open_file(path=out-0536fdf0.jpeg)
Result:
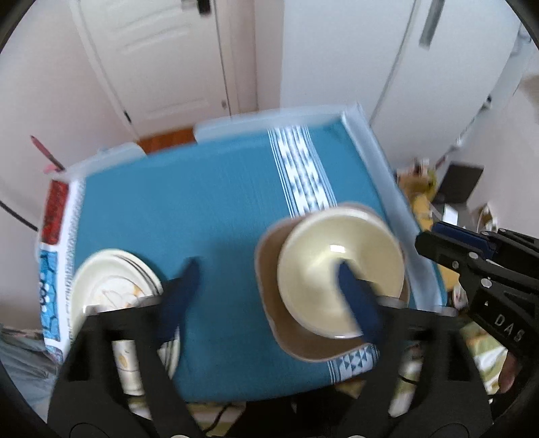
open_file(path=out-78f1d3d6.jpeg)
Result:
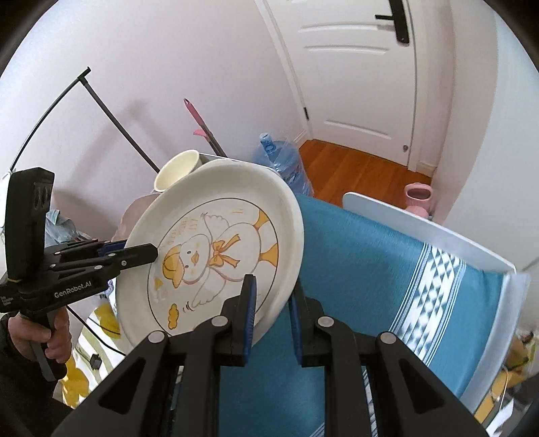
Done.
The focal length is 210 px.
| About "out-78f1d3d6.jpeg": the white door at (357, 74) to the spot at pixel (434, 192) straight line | 77 cm. |
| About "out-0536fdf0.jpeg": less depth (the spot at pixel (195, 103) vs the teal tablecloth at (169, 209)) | The teal tablecloth at (169, 209). |
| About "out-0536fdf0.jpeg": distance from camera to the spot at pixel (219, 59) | 90 cm. |
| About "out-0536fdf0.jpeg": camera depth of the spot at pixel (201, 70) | 93 cm. |
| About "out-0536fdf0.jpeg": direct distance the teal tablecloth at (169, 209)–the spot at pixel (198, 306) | 16 cm. |
